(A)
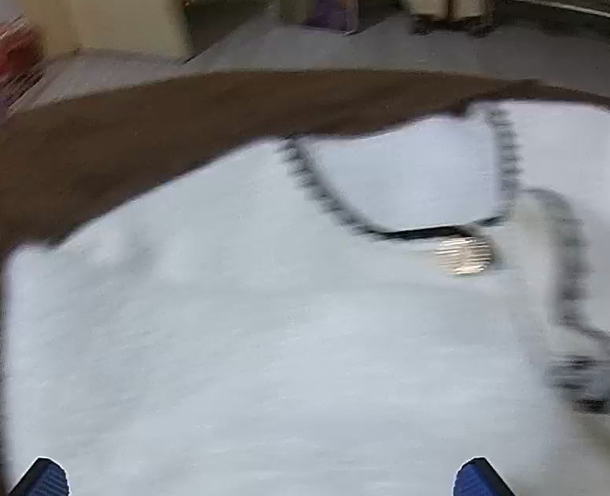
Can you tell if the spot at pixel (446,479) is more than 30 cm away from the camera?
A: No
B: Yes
A
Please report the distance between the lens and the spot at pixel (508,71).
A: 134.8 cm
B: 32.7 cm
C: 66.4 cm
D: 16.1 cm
A
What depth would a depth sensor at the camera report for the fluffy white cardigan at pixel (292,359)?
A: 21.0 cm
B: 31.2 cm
A
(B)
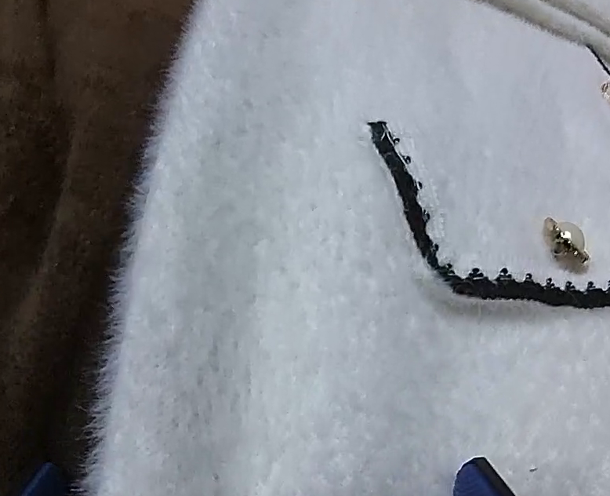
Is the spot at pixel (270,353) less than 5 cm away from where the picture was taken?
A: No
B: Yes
A
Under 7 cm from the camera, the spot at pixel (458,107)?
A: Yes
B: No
B
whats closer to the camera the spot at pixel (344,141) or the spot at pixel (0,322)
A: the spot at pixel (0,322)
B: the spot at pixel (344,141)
A
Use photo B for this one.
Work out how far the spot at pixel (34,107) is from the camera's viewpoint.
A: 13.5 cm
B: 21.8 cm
A
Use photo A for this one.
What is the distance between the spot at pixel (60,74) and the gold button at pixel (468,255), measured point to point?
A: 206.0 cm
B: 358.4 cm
A
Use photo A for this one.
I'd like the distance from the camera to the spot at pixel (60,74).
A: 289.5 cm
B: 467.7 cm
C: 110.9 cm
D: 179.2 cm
D
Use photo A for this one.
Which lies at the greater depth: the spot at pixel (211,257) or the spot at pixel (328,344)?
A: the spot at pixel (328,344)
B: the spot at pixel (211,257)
B
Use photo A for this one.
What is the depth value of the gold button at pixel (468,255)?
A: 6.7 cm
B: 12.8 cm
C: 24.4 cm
C
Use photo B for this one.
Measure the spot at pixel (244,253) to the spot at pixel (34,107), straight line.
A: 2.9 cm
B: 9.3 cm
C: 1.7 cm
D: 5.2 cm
B
